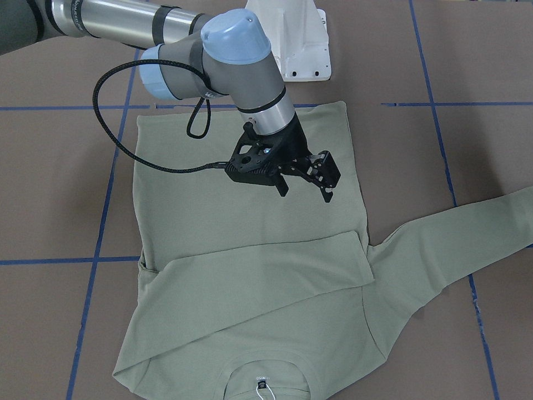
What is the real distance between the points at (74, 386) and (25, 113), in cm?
67.5
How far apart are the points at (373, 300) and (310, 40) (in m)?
0.720
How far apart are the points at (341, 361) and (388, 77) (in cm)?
74.4
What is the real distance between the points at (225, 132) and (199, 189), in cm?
16.9
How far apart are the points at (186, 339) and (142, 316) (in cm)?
9.8
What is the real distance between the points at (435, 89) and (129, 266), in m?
0.885
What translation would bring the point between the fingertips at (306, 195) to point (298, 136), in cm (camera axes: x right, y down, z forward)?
-0.9, -8.5, -11.8
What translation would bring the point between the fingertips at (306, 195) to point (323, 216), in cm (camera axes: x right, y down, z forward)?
3.8, 4.6, 17.8
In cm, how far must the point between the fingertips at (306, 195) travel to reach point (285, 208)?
19.0
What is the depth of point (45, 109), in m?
0.966
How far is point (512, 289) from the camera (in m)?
0.820
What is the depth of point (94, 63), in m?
1.027
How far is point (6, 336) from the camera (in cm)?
74.2
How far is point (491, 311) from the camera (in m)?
0.801
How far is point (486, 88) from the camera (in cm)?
106.1
